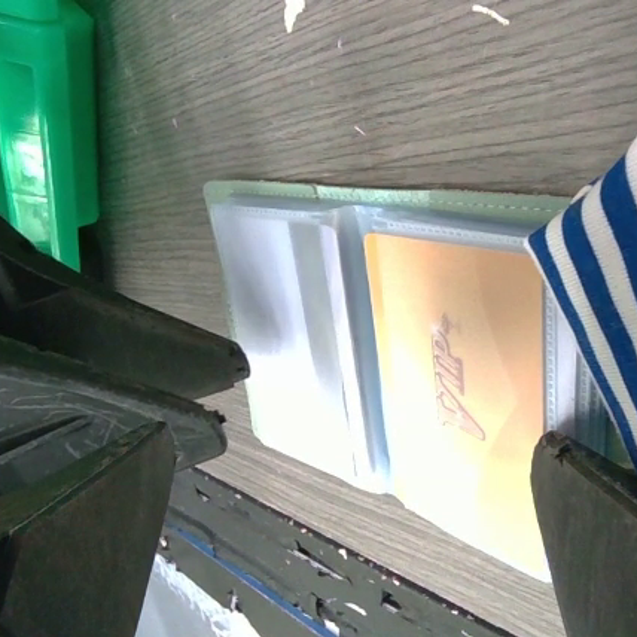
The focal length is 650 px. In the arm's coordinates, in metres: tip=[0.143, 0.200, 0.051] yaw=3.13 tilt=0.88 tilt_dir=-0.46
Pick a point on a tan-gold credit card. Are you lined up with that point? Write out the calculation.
Tan-gold credit card: at (456, 293)
Going straight down, the gripper lands at: (441, 392)
Gap right in the picture ≈ 0.003 m
Gap up in the picture ≈ 0.029 m
Picture right, in the arm's axes = (cos(yaw), sin(yaw)) = (cos(3.13), sin(3.13)) = (-1.000, 0.012)
Picture up, in the arm's axes = (-sin(yaw), cos(yaw)) = (-0.012, -1.000)
Move = gap right × picture right + gap up × picture up = 0.003 × (-1.000, 0.012) + 0.029 × (-0.012, -1.000) = (-0.003, -0.029) m
Goal = tip + move = (0.143, 0.200) + (-0.003, -0.029) = (0.140, 0.171) m
Distance to move = √((-0.003)² + (-0.029)²) = 0.029 m
Lined up (within 0.02 m)? 0.029 ≥ 0.02, so no
